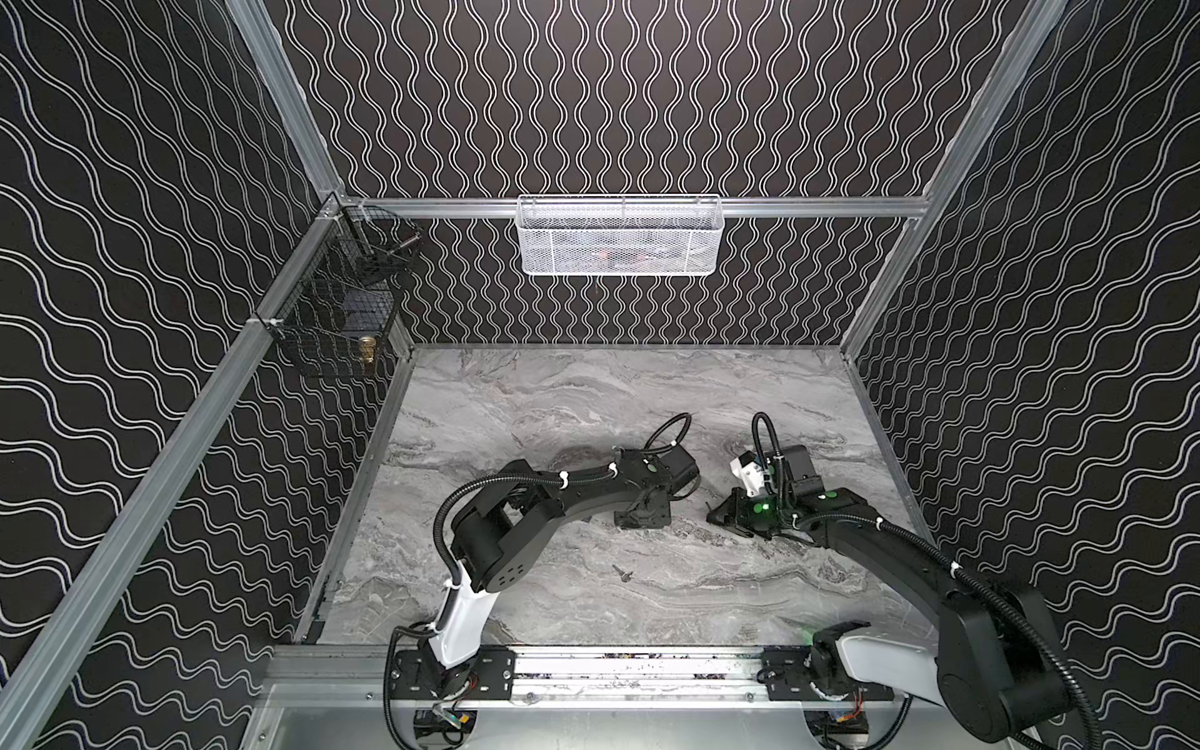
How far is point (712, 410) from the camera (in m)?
1.098
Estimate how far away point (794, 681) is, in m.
0.746
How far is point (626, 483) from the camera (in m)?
0.628
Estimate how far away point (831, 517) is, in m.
0.607
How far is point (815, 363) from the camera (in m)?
1.194
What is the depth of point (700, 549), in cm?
89.3
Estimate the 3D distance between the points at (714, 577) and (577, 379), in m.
0.552
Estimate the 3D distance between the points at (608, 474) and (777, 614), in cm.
45.3
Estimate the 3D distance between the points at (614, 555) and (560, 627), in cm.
15.8
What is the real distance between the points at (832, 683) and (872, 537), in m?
0.275
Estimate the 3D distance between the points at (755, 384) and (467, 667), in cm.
85.6
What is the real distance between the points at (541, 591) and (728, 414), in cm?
57.1
